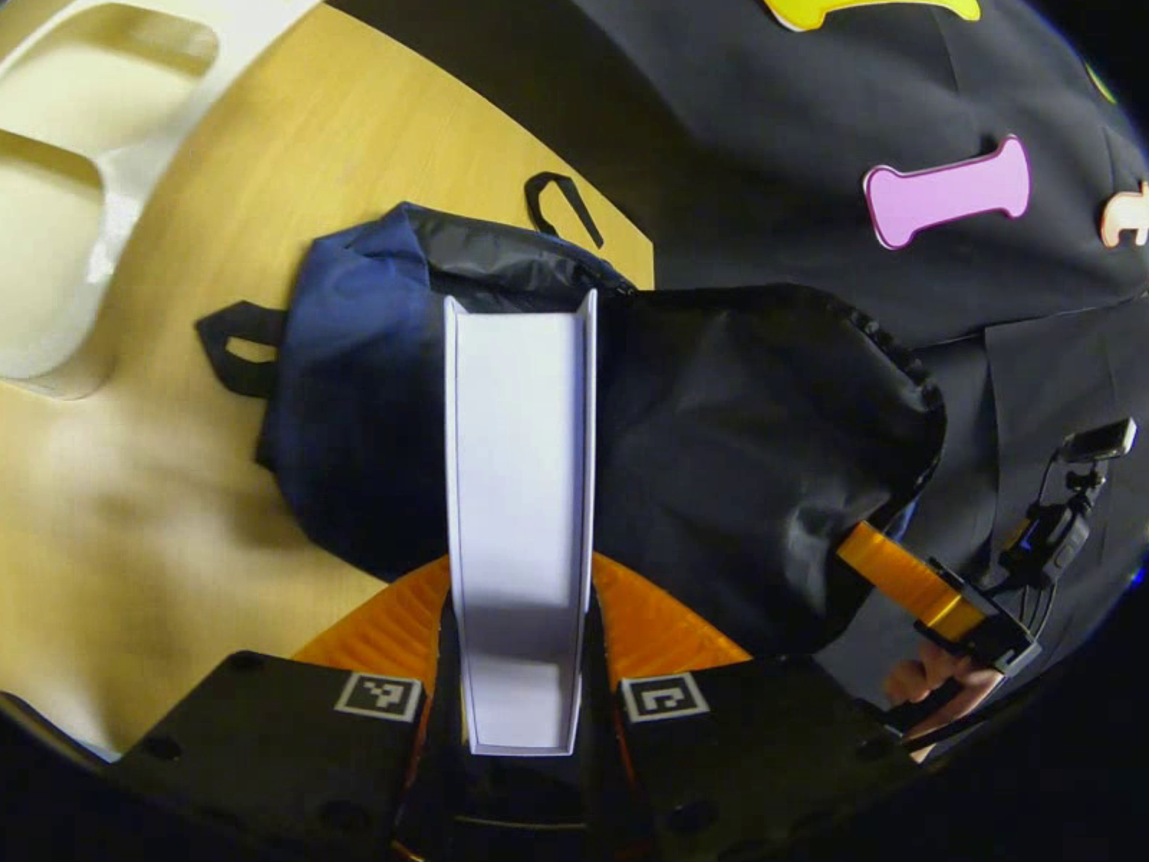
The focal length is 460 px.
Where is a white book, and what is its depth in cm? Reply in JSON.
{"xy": [517, 354], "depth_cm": 11.2}
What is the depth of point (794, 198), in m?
0.441
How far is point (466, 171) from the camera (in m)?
0.398
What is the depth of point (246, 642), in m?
0.201
